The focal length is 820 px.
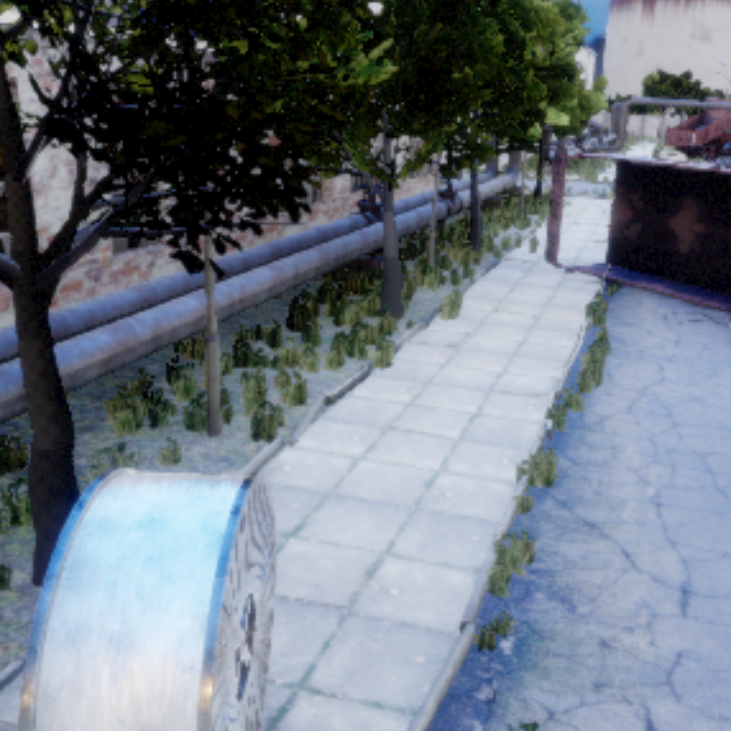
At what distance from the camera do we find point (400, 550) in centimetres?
818

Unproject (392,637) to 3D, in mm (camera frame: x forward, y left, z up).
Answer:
(6893, -259, -2256)

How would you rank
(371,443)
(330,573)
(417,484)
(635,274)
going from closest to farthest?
(330,573)
(417,484)
(371,443)
(635,274)

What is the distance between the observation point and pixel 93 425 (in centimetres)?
1115

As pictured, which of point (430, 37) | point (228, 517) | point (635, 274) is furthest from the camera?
point (635, 274)

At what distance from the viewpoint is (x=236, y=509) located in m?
4.67

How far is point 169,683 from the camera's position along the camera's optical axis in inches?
165

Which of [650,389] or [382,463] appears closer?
[382,463]

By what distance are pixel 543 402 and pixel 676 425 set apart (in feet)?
6.46

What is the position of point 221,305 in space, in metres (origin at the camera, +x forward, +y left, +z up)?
(12.92, 2.15, 0.94)

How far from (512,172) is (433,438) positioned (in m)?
27.6

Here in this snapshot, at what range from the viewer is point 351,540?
8371 millimetres

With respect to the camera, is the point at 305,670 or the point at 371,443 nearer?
the point at 305,670

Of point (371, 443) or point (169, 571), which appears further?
point (371, 443)

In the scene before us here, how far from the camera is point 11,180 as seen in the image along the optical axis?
6804mm

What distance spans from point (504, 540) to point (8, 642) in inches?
177

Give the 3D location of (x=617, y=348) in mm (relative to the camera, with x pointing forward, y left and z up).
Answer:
(14925, -4777, 317)

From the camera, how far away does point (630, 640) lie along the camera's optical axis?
680 centimetres

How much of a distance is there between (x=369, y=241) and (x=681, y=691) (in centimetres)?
1393

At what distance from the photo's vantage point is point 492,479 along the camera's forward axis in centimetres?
970

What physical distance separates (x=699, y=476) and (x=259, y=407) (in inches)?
219

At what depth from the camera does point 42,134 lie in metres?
6.45

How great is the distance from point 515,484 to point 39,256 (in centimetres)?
560
